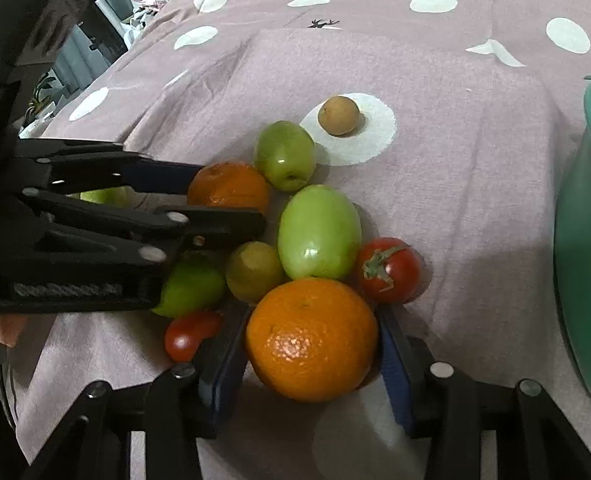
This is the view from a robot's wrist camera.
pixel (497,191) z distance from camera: 12.1cm.
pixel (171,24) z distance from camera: 43.6cm.
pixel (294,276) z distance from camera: 12.3cm.
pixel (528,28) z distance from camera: 23.6cm.
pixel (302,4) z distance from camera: 38.2cm.
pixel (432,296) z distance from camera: 11.4cm.
